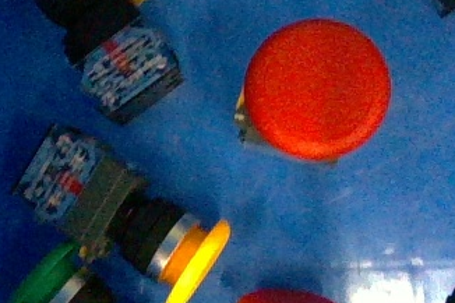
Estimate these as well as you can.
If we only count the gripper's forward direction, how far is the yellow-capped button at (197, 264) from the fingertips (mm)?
67
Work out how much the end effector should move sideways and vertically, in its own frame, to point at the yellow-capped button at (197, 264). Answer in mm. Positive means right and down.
+3, +52
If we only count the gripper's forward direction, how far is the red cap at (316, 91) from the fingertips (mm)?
54
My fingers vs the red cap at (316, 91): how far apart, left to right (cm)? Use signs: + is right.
+3.0
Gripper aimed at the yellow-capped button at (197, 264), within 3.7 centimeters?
No.
